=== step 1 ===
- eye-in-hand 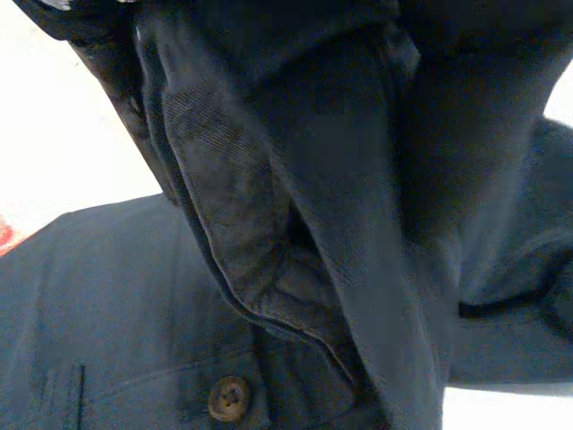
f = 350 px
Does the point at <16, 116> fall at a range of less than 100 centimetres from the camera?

yes

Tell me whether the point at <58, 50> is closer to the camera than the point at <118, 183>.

yes

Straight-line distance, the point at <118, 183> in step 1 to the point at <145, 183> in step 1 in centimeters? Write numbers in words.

five centimetres

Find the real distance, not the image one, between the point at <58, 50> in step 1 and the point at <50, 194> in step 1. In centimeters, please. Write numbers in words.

twenty-three centimetres

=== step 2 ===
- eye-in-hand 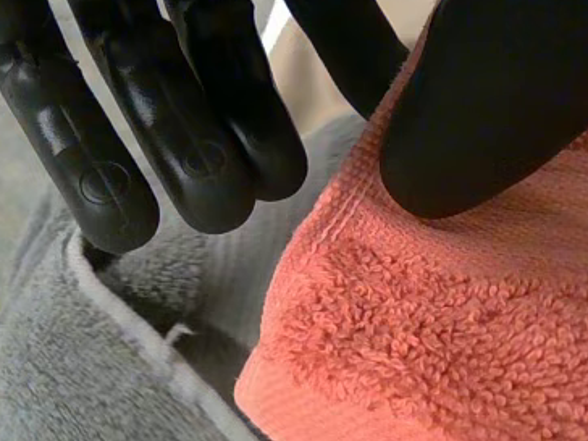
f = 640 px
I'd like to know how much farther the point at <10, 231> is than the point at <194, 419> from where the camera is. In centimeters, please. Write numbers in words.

forty-one centimetres

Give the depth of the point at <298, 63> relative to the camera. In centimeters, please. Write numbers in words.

thirty-one centimetres

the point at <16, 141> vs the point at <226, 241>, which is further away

the point at <16, 141>

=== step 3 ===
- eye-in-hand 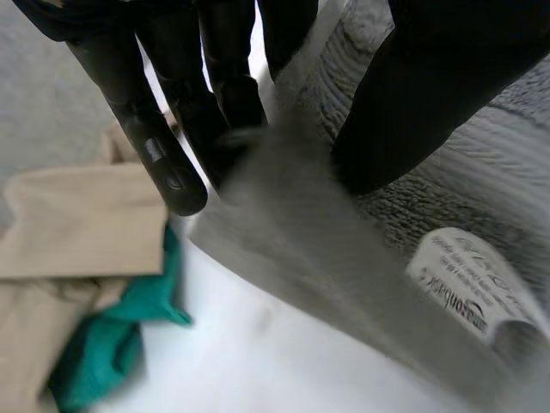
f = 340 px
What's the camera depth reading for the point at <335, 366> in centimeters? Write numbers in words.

twenty-three centimetres

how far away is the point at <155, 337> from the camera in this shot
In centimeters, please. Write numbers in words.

thirty centimetres

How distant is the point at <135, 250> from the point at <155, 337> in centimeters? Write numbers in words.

nine centimetres

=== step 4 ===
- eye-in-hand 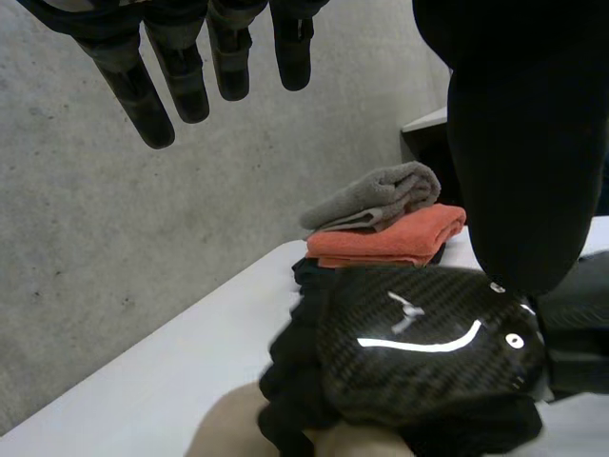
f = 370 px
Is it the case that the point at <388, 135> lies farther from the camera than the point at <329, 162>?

yes

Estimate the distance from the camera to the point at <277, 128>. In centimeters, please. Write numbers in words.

one hundred one centimetres

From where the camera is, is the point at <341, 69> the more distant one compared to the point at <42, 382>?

yes

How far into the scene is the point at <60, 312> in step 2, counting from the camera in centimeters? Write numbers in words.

nineteen centimetres

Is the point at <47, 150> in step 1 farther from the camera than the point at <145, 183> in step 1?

no

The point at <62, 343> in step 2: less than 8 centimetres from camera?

no

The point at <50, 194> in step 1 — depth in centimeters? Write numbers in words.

fifty-eight centimetres

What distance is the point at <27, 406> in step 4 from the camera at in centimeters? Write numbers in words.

fifty-two centimetres

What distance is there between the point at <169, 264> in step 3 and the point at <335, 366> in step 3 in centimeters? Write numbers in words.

seventeen centimetres

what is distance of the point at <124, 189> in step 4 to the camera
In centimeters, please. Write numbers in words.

sixty-five centimetres

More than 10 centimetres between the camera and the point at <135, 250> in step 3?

yes

